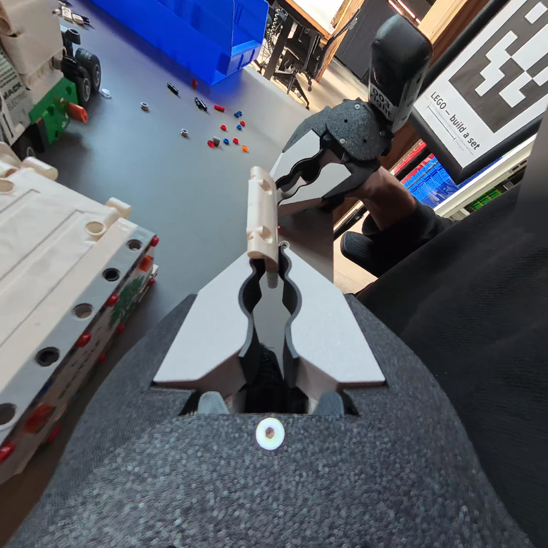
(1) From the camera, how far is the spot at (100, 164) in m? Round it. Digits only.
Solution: 0.19
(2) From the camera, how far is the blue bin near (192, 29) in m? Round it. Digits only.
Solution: 0.31
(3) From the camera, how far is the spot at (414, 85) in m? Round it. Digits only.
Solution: 0.19
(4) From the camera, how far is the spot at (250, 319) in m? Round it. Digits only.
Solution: 0.08
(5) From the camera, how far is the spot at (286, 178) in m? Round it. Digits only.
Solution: 0.25
